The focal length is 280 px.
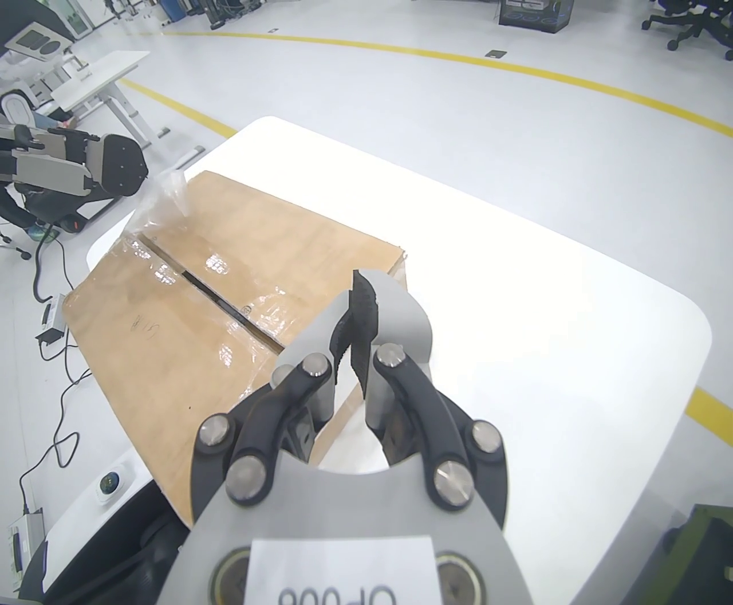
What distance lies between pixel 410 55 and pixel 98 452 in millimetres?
3038

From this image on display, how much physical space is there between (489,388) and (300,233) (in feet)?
0.872

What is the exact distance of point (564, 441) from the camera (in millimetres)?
263

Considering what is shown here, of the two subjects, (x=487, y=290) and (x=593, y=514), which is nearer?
(x=593, y=514)

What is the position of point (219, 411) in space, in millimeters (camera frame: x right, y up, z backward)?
(-93, -81, -191)

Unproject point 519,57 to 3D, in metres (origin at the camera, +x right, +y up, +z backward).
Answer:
(1.137, 1.612, -1.706)

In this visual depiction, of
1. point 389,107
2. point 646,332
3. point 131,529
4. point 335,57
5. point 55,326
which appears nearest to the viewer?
point 646,332

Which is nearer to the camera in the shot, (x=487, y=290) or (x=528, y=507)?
(x=528, y=507)

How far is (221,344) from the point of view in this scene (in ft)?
0.715

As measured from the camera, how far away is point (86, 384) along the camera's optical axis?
1.202 meters

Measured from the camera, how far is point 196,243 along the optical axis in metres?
0.285

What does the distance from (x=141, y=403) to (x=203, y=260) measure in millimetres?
133

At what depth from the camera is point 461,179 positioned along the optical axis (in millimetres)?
1298

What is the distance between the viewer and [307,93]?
206.1cm

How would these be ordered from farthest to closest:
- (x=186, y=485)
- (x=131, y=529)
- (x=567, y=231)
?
1. (x=567, y=231)
2. (x=131, y=529)
3. (x=186, y=485)

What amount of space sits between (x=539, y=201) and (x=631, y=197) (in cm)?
38.0

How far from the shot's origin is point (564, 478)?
0.249 meters

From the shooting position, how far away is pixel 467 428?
70 millimetres

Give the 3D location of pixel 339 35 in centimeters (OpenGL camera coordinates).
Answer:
(-12.4, 254.6, -254.5)

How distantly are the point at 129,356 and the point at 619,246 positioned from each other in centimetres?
143.8

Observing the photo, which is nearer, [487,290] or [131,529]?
[487,290]

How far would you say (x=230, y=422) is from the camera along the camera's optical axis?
74mm

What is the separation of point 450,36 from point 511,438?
2935 millimetres
